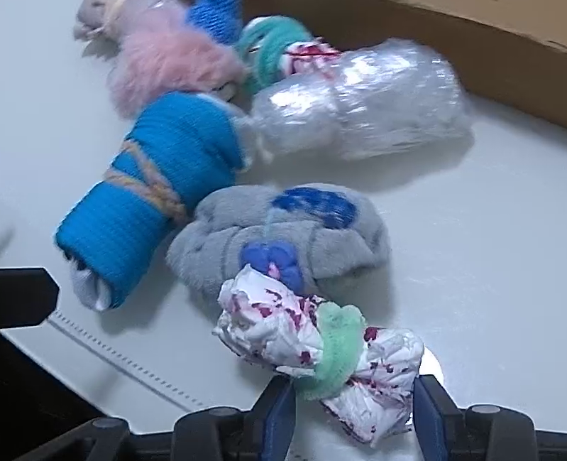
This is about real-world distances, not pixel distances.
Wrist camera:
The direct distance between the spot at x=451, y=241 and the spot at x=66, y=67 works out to 25.4 cm.
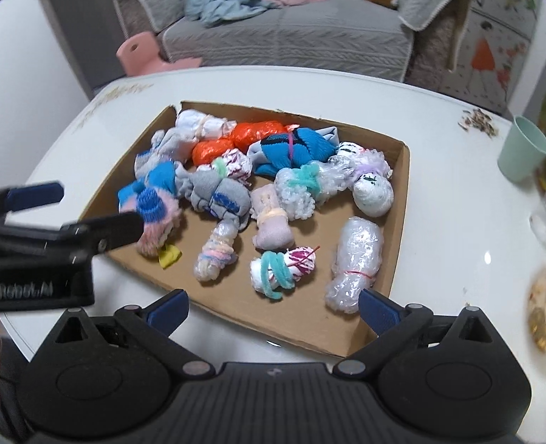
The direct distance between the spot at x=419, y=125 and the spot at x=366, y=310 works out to 34.3 cm.
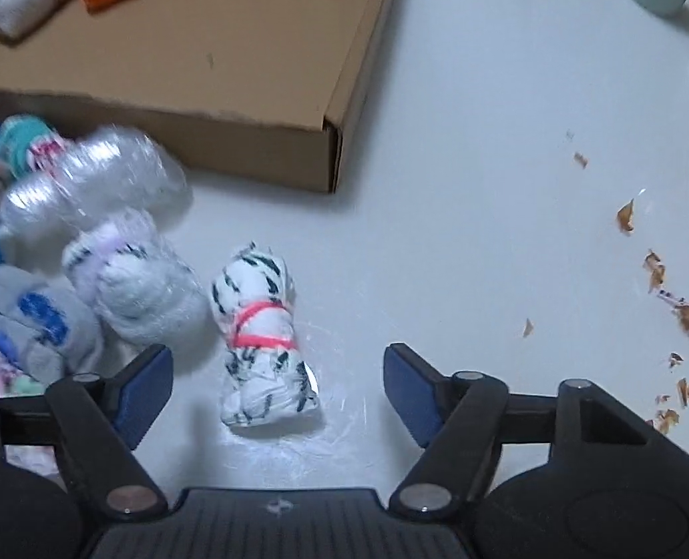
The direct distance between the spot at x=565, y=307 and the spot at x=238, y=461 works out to 15.0 cm.
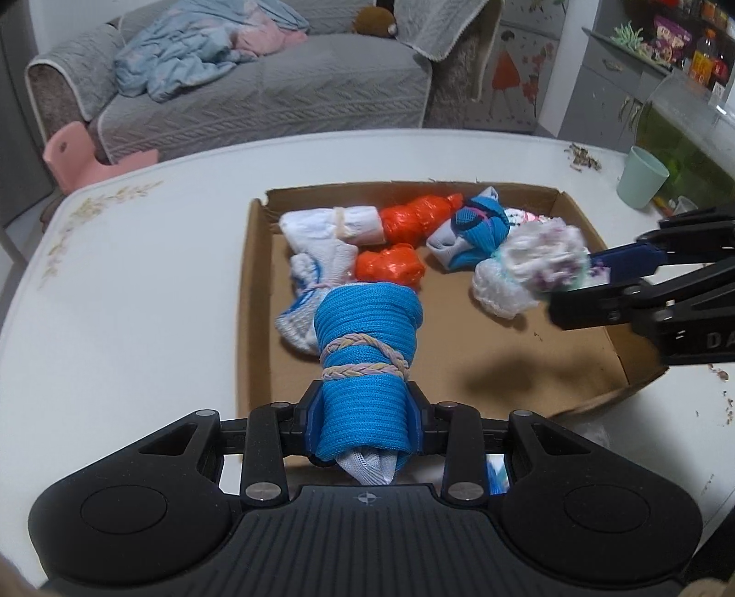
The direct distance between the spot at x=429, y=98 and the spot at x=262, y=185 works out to 97.8 cm.
